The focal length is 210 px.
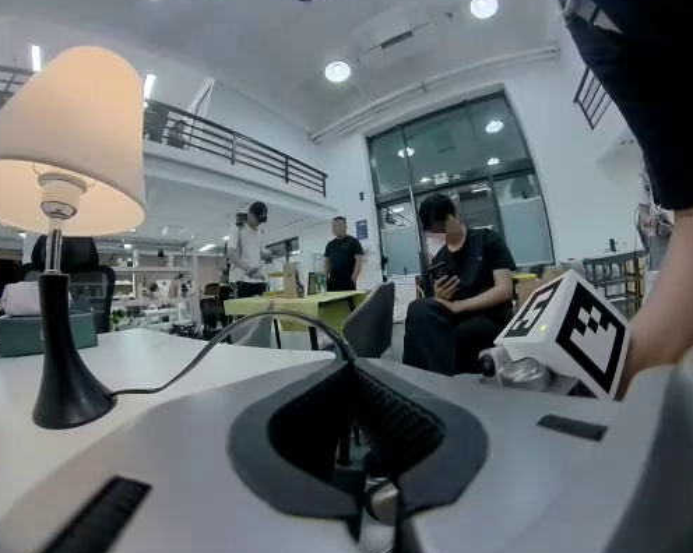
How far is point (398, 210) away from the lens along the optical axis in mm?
4607

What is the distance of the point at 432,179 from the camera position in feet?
13.192

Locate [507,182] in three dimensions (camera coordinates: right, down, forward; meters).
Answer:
(3.153, -1.776, 3.259)

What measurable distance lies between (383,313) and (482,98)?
17.663 ft

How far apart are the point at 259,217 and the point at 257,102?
12.042 ft

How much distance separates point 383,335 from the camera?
3.507 ft

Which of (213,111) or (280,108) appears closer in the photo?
(213,111)

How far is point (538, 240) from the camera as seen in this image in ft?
10.035

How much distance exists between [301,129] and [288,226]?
2658 mm

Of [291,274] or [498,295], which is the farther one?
[291,274]

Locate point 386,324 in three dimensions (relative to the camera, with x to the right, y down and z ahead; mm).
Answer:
(207, 254, 1089)

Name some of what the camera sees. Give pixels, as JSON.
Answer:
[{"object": "low teal box", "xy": [18, 337]}]

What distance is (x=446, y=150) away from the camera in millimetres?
3838

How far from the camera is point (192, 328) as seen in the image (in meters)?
2.175

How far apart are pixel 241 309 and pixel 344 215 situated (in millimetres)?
3902

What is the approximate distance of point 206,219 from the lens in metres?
3.942

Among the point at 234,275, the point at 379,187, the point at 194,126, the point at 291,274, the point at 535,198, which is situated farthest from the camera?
the point at 379,187

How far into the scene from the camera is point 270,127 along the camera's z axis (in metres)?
3.866
